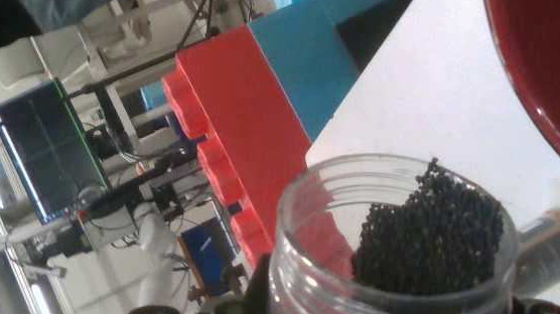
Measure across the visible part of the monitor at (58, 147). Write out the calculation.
Physical size: about 27.5 cm
Edge pixels: (15, 168), (84, 135)
Size in the image = sqrt((84 - 15)^2 + (168 - 135)^2) = 76 px
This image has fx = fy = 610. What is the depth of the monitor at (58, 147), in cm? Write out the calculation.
Distance = focal length * physical size / size in the image = 610 * 27.5 / 76 = 220.7 cm
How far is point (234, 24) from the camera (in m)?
2.605
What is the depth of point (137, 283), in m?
4.215
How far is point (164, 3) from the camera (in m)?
2.552
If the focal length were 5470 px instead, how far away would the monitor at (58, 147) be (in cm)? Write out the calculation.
Distance = focal length * physical size / size in the image = 5470 * 27.5 / 76 = 1979.3 cm
